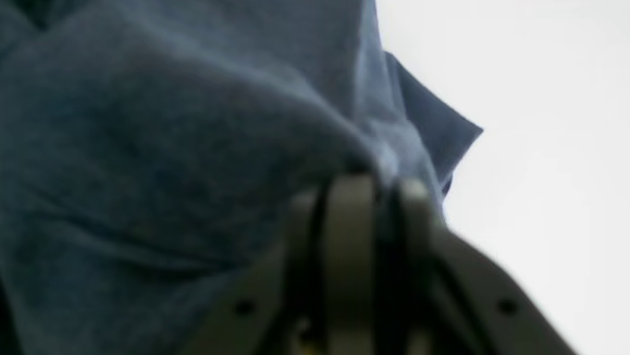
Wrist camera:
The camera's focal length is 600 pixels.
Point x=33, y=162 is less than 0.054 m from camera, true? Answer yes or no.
no
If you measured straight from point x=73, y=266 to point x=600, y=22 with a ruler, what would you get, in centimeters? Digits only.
28.7
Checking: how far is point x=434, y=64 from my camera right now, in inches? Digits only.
10.6
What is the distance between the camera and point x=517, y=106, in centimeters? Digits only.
28.2
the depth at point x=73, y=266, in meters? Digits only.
0.127
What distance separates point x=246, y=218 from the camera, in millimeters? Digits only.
122
